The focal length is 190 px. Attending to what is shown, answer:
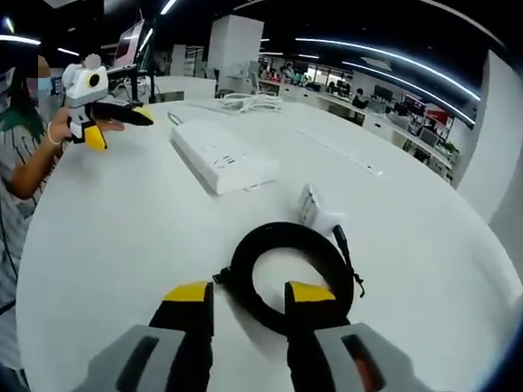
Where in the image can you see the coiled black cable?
[292,275]

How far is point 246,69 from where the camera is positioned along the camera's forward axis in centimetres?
347.8

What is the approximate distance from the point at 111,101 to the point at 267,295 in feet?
1.258

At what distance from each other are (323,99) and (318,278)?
2.931m

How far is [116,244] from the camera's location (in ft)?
0.445

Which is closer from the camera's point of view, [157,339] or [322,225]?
[157,339]

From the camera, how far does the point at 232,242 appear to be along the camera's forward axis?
0.547ft

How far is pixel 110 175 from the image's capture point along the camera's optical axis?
0.214 metres

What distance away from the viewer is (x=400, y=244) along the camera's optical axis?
0.646ft

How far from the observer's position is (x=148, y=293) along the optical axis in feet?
0.363

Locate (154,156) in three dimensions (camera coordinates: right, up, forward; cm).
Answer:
(-17.1, 6.5, 27.2)

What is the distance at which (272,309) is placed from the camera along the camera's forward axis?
10.6 cm

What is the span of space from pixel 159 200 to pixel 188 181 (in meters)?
0.049

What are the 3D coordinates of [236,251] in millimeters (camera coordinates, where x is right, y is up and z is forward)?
(-19, -42, 141)

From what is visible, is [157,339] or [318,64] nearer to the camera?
[157,339]

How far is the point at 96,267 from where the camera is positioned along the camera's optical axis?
0.110 m

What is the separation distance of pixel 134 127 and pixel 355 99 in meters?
3.217

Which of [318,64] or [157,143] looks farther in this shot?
[318,64]
